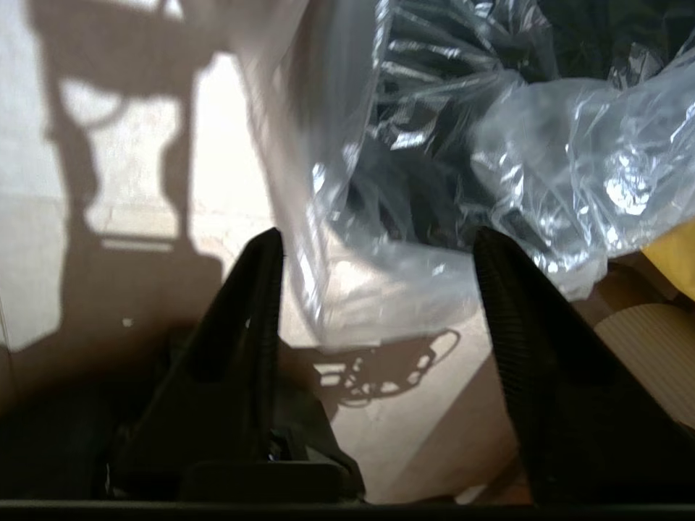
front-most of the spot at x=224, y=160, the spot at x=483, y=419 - the spot at x=224, y=160
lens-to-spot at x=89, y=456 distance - 472 millimetres
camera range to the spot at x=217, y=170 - 503 millimetres
